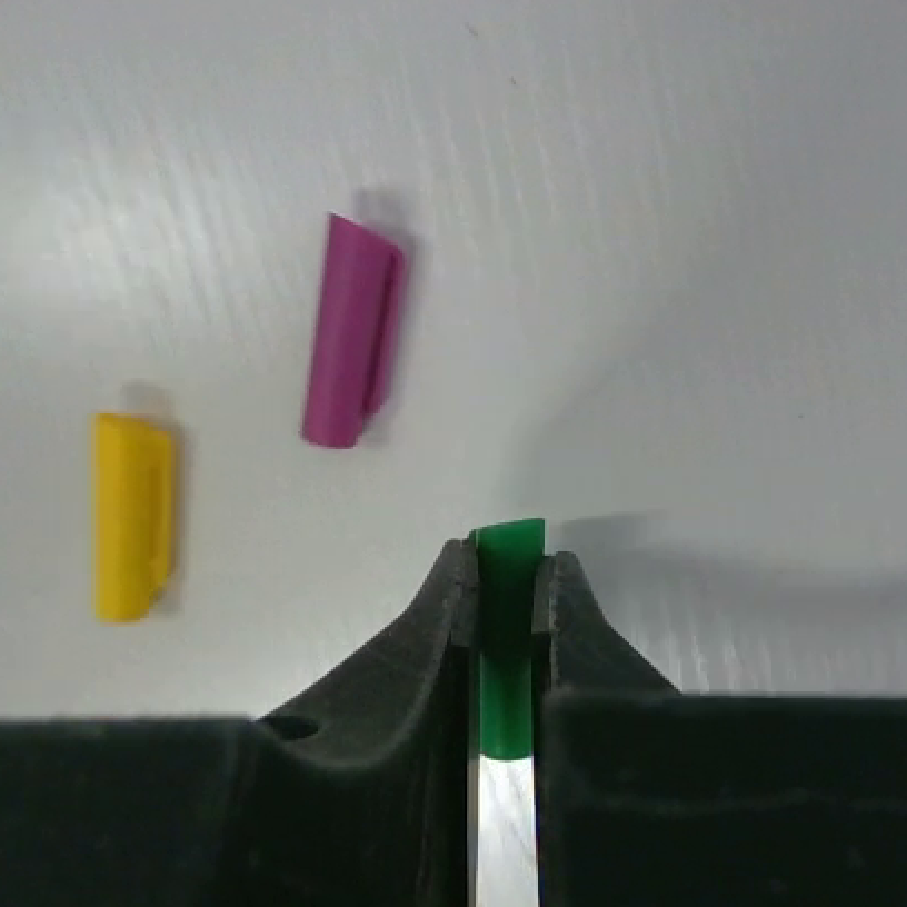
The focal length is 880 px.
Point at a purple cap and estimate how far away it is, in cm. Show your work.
Pixel: (356, 332)
Edges: (341, 447), (370, 227)
Size in pixels = √((370 − 341)² + (447 − 227)²) = 222 px
True size ≈ 4.1 cm
Distance = focal length × true size ÷ size in pixels = 880 × 4.1 ÷ 222 = 16.3 cm
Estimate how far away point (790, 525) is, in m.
0.162
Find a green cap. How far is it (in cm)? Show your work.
Pixel: (507, 559)
Edges: (509, 523), (509, 761)
Size in pixels = 761 − 523 = 238 px
True size ≈ 3.7 cm
Distance = focal length × true size ÷ size in pixels = 880 × 3.7 ÷ 238 = 13.7 cm
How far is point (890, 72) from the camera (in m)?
0.148
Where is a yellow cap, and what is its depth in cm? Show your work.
Pixel: (132, 516)
Edges: (134, 414), (134, 621)
Size in pixels = 621 − 414 = 207 px
True size ≈ 4.2 cm
Distance = focal length × true size ÷ size in pixels = 880 × 4.2 ÷ 207 = 17.9 cm
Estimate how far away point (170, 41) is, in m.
0.163
